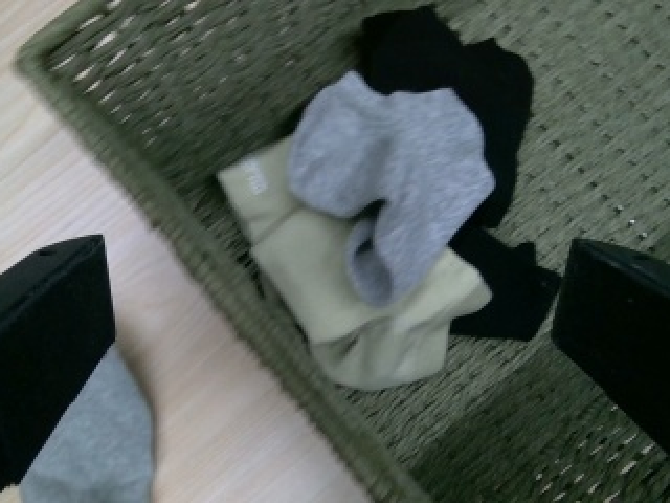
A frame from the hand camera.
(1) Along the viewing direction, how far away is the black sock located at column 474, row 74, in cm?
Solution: 23 centimetres or so.
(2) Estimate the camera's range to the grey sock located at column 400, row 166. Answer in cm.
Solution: 19 centimetres, roughly.
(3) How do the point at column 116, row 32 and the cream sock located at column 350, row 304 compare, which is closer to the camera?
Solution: That's the point at column 116, row 32.
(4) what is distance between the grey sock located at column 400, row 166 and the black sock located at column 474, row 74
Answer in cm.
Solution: It's about 7 centimetres.
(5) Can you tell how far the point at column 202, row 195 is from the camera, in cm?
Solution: About 24 centimetres from the camera.
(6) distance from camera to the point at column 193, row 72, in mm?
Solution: 200 millimetres or so.
